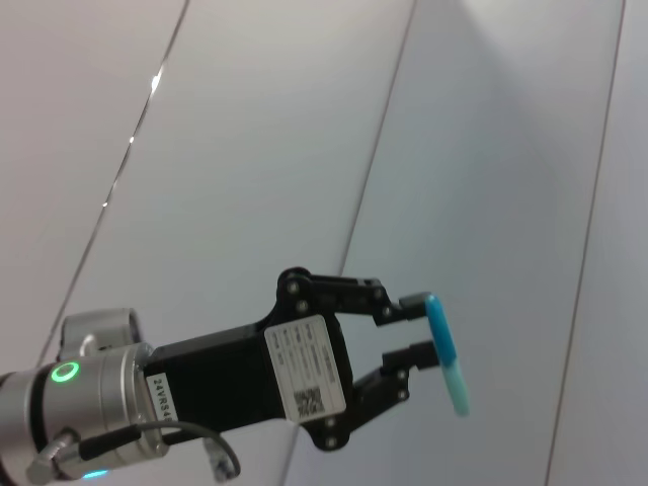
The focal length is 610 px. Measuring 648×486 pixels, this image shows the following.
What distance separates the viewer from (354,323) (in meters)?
0.870

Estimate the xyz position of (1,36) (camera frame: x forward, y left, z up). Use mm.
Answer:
(722, 385, 243)

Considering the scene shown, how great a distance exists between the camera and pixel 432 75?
951mm

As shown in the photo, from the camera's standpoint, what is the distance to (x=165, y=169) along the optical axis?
81.9 centimetres

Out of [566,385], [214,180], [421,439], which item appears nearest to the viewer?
[566,385]

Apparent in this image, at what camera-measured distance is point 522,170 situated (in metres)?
0.730

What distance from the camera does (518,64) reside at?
0.798 metres

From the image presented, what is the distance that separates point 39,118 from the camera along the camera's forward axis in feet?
2.394

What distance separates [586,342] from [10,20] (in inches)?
28.59

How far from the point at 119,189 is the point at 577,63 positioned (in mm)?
574

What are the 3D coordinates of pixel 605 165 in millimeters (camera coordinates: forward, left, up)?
(639, -284, 82)

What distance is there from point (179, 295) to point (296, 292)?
0.547m

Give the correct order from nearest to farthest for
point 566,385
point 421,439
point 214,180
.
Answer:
1. point 566,385
2. point 421,439
3. point 214,180

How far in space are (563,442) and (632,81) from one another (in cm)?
37.5

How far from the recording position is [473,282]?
73.3 cm

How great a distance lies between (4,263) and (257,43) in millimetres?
460

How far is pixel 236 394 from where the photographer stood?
306mm

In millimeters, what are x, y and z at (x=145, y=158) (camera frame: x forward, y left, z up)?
(808, 243, 113)

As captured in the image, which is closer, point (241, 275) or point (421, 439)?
point (421, 439)

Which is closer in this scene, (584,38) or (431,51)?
(584,38)

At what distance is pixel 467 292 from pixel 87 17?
0.583 metres

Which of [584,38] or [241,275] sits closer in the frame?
[584,38]

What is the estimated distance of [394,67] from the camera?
40.46 inches
